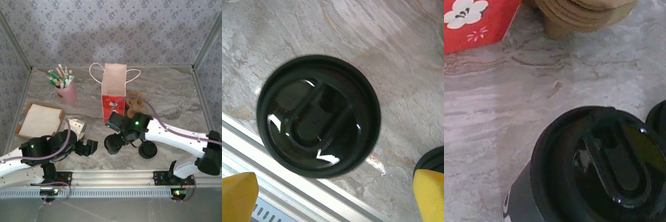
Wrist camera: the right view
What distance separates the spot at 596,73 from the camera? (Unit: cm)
39.9 centimeters
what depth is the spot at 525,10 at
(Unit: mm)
398 millimeters
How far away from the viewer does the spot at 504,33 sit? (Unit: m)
0.358 meters
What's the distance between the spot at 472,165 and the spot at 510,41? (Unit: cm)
13.1 centimeters
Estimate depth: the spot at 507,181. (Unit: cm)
31.0 centimeters
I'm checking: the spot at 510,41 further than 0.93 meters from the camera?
No
